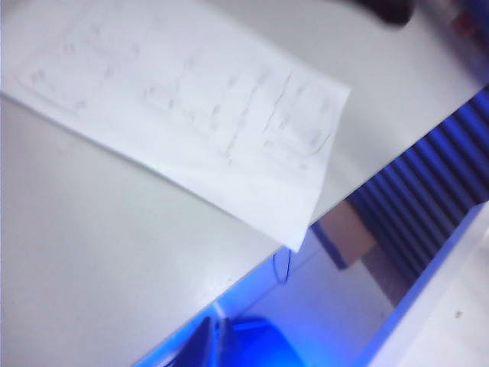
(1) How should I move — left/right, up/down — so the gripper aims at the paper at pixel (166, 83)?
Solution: 6.9 cm to the left, 0.7 cm up.
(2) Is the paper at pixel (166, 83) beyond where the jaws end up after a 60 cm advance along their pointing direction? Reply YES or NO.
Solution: NO.
